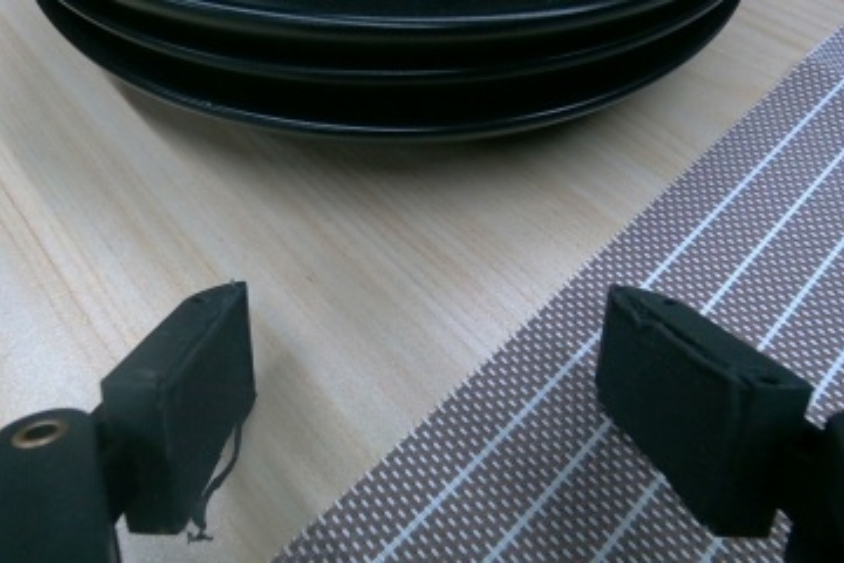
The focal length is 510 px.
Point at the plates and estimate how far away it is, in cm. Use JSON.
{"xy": [390, 57], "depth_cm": 9.4}
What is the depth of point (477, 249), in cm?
12.2
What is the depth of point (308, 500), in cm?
9.4
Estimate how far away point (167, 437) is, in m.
0.061
